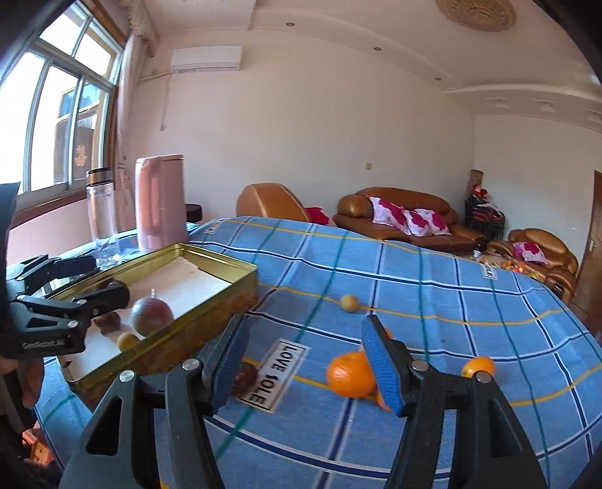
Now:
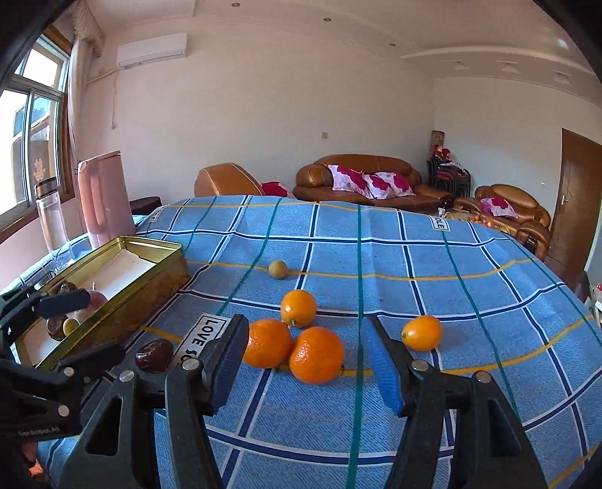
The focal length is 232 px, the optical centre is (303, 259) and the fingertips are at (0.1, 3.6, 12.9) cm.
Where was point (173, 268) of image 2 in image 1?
[246, 289]
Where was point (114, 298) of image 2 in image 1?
[188, 313]
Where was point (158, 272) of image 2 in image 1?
[233, 291]
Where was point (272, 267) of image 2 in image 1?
[345, 301]
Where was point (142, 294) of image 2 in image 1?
[214, 312]
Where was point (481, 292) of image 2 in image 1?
[521, 338]
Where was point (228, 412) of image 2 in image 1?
[317, 436]
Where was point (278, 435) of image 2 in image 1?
[366, 457]
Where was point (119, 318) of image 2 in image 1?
[190, 333]
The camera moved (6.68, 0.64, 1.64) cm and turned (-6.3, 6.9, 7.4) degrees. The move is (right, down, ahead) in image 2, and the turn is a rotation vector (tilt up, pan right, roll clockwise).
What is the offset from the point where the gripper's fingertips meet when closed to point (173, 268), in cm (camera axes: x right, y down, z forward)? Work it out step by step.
In image 1: (246, 289)
Lens distortion: too large to triangulate
Depth by eye ≈ 27.2 cm
Right of the camera ≈ -17.3 cm
Down from the camera ≈ 1.2 cm
From the fingertips = (right, down, depth) - fingertips = (-17.3, 1.2, 27.2) - (0.1, 3.6, 12.9) = (-17.4, -2.4, 14.3) cm
Between the fingers? no
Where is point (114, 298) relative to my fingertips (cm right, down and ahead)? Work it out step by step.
In image 1: (188, 313)
Lens distortion: too large to triangulate
Depth by eye ≈ 17.9 cm
Right of the camera ≈ -19.8 cm
Down from the camera ≈ 4.1 cm
From the fingertips = (right, down, depth) - fingertips = (-19.8, 4.1, 17.9) - (0.1, 3.6, 12.9) = (-19.9, 0.5, 5.0) cm
Between the fingers? no
